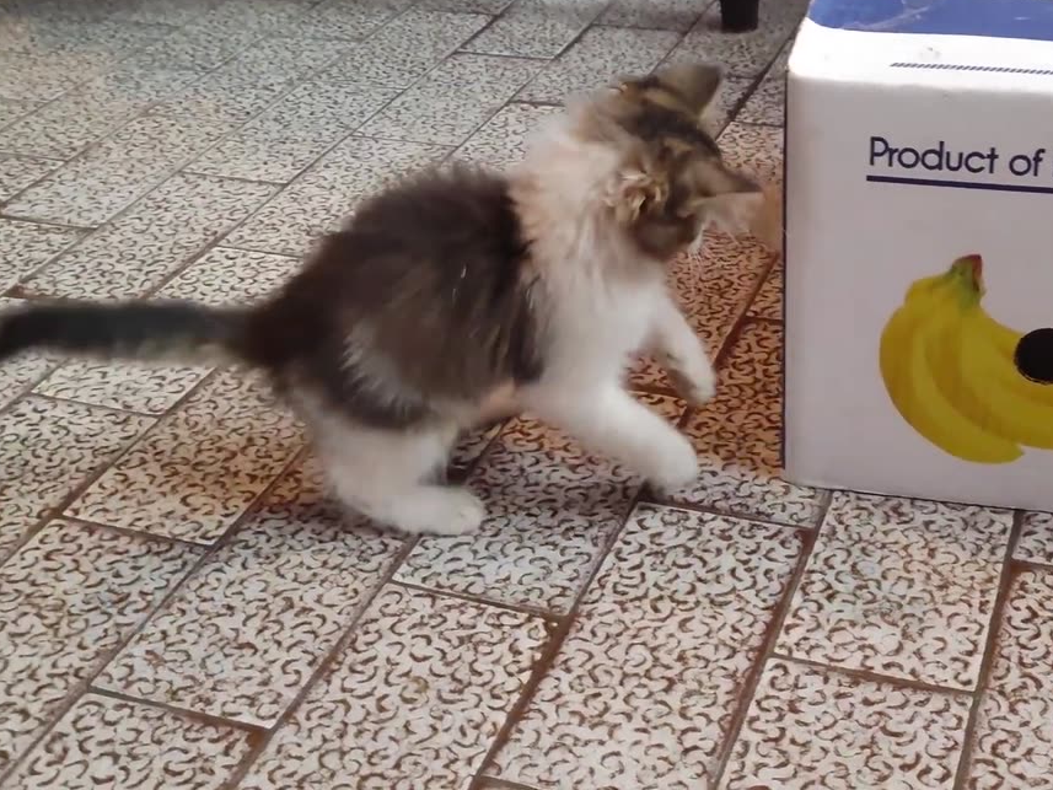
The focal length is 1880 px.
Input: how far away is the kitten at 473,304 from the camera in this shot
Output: 102cm
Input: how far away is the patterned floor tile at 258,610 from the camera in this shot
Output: 106cm
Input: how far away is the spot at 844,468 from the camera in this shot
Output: 113cm
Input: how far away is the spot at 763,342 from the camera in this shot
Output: 129cm
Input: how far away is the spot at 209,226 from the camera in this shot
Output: 143cm
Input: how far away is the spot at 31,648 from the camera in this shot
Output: 104cm
